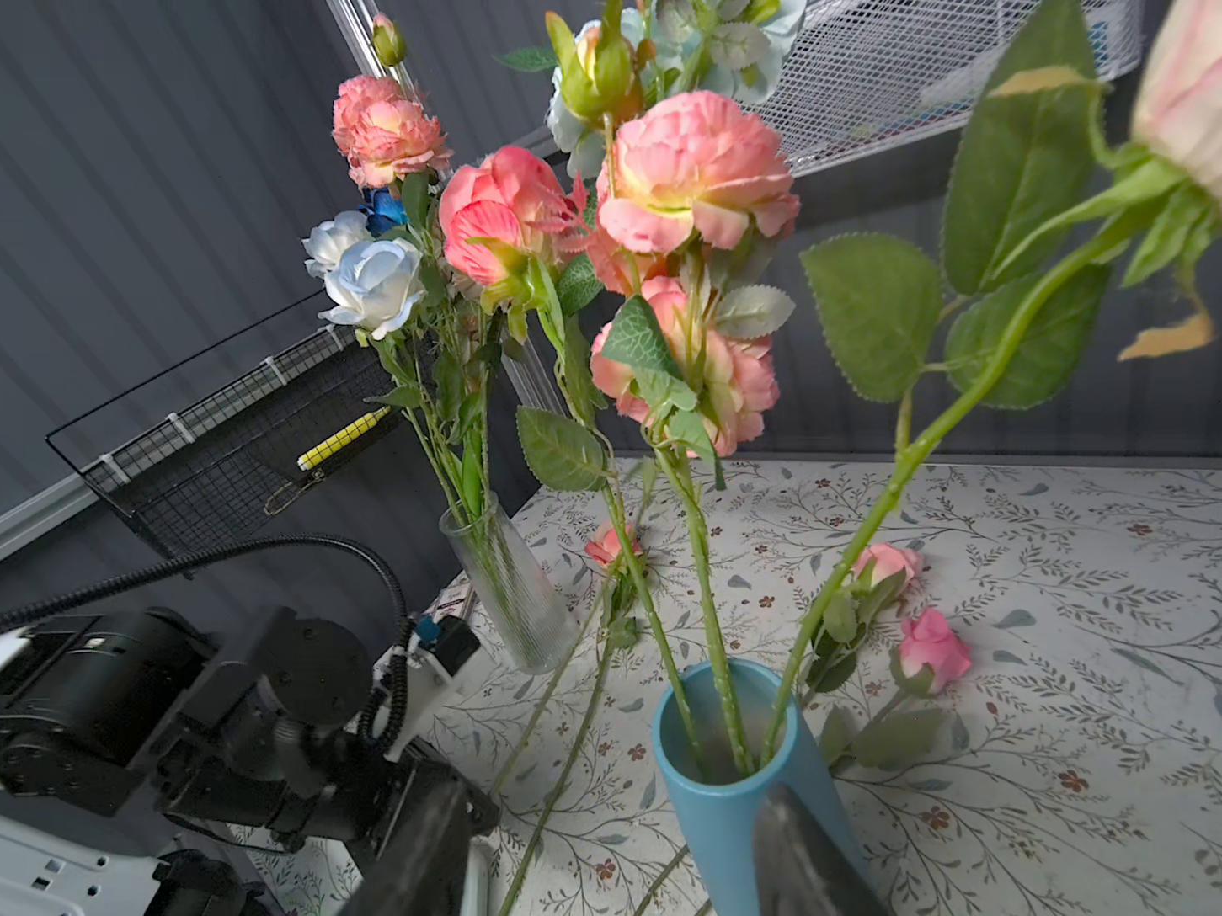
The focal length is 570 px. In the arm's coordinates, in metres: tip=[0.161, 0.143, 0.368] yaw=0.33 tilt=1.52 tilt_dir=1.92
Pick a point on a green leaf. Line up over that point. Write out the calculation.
Green leaf: pixel (875, 279)
Where the gripper would land: below the picture
Offset right in the picture ≈ 0.084 m
Offset up in the picture ≈ 0.085 m
Picture right, in the arm's axes = (cos(yaw), sin(yaw)) = (cos(0.33), sin(0.33)) = (0.946, 0.324)
Picture up, in the arm's axes = (-sin(yaw), cos(yaw)) = (-0.324, 0.946)
Move = offset right * picture right + offset up * picture up = 0.084 * (0.946, 0.324) + 0.085 * (-0.324, 0.946) = (0.052, 0.108) m
Goal = tip + move = (0.161, 0.143) + (0.052, 0.108) = (0.213, 0.251) m
Length of the move = sqrt(0.052^2 + 0.108^2) = 0.120 m
Already lined up (within 0.02 m)? 0.120 >= 0.02, so no
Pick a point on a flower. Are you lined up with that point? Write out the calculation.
Flower: pixel (376, 285)
Where the gripper would land: below the picture
Offset right in the picture ≈ -0.150 m
Offset up in the picture ≈ 0.364 m
Picture right, in the arm's axes = (cos(yaw), sin(yaw)) = (cos(0.33), sin(0.33)) = (0.946, 0.324)
Picture up, in the arm's axes = (-sin(yaw), cos(yaw)) = (-0.324, 0.946)
Move = offset right * picture right + offset up * picture up = -0.150 * (0.946, 0.324) + 0.364 * (-0.324, 0.946) = (-0.260, 0.296) m
Goal = tip + move = (0.161, 0.143) + (-0.260, 0.296) = (-0.099, 0.439) m
Length of the move = sqrt((-0.260)^2 + 0.296^2) = 0.394 m
Lined up (within 0.02 m)? 0.394 >= 0.02, so no
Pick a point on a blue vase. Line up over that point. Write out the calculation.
Blue vase: pixel (718, 812)
Where the gripper would land: below the picture
Offset right in the picture ≈ -0.010 m
Offset up in the picture ≈ 0.092 m
Picture right, in the arm's axes = (cos(yaw), sin(yaw)) = (cos(0.33), sin(0.33)) = (0.946, 0.324)
Picture up, in the arm's axes = (-sin(yaw), cos(yaw)) = (-0.324, 0.946)
Move = offset right * picture right + offset up * picture up = -0.010 * (0.946, 0.324) + 0.092 * (-0.324, 0.946) = (-0.039, 0.084) m
Goal = tip + move = (0.161, 0.143) + (-0.039, 0.084) = (0.122, 0.227) m
Length of the move = sqrt((-0.039)^2 + 0.084^2) = 0.093 m
Already lined up (within 0.02 m)? 0.093 >= 0.02, so no
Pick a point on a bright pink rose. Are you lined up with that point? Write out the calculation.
Bright pink rose: pixel (701, 170)
Where the gripper would land: below the picture
Offset right in the picture ≈ 0.061 m
Offset up in the picture ≈ 0.153 m
Picture right, in the arm's axes = (cos(yaw), sin(yaw)) = (cos(0.33), sin(0.33)) = (0.946, 0.324)
Picture up, in the arm's axes = (-sin(yaw), cos(yaw)) = (-0.324, 0.946)
Move = offset right * picture right + offset up * picture up = 0.061 * (0.946, 0.324) + 0.153 * (-0.324, 0.946) = (0.008, 0.165) m
Goal = tip + move = (0.161, 0.143) + (0.008, 0.165) = (0.169, 0.308) m
Length of the move = sqrt(0.008^2 + 0.165^2) = 0.165 m
Lined up (within 0.02 m)? 0.165 >= 0.02, so no
